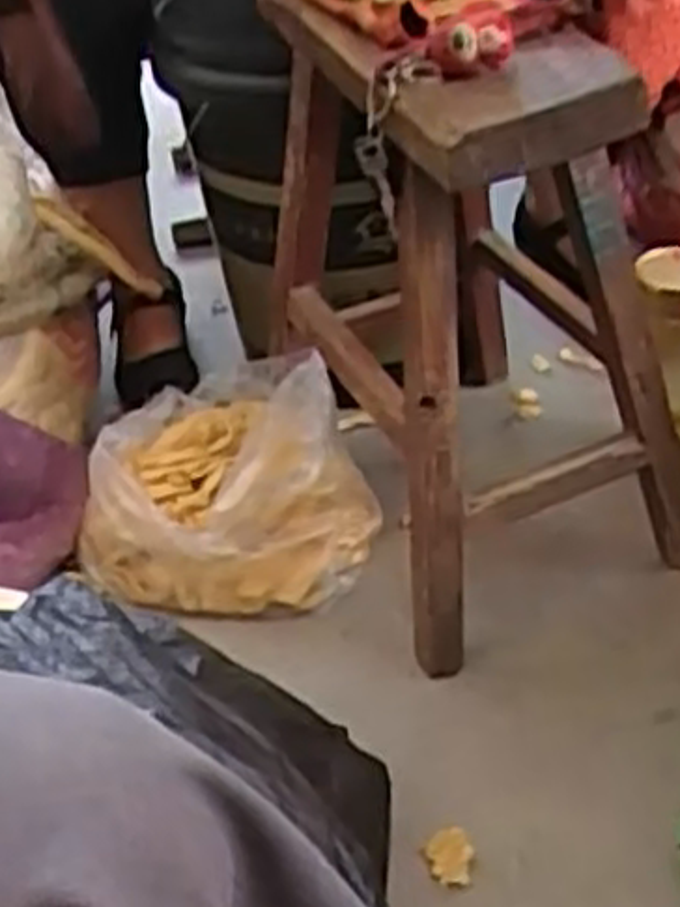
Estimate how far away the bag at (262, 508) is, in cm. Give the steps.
Opposite edges: (84, 512), (382, 512)
Real span: about 25.7 cm
Span in pixels = 382 - 84 = 298 px
Focal length: about 1280 px
Depth = focal length * real span / span in pixels = 1280 * 25.7 / 298 = 110.4 cm
